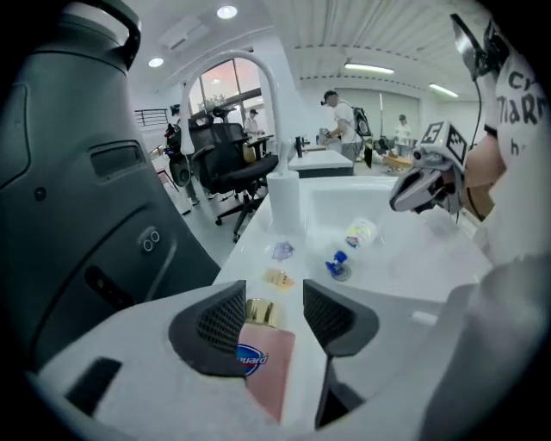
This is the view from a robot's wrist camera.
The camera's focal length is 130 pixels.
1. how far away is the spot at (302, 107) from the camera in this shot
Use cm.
332.6 cm
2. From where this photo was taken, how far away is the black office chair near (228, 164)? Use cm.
122.0 cm
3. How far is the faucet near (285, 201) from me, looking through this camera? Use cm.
21.4 cm
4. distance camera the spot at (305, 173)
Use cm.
83.1 cm
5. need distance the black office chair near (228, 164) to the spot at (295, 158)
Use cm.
67.0 cm
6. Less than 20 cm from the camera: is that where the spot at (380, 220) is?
No
